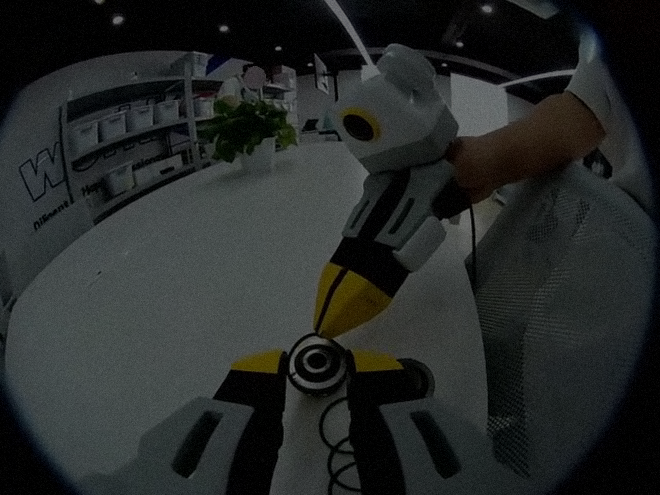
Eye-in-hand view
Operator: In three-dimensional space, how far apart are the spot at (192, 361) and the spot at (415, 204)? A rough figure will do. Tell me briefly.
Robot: Straight line: 21 cm.
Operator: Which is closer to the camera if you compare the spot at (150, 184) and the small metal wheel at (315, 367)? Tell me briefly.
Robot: The small metal wheel at (315, 367) is closer to the camera.
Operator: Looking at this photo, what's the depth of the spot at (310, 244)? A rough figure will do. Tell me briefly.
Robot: I'd say 30 cm.
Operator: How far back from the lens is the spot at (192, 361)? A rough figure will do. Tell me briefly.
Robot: 15 cm from the camera.
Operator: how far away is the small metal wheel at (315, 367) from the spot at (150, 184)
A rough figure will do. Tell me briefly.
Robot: My estimate is 234 cm.
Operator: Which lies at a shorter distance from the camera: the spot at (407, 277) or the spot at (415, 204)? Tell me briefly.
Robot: The nearer one is the spot at (415, 204).
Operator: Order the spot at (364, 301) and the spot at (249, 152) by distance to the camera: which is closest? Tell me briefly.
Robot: The spot at (364, 301) is nearer.
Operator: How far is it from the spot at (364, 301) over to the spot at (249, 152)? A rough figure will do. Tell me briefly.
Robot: That's roughly 72 cm.
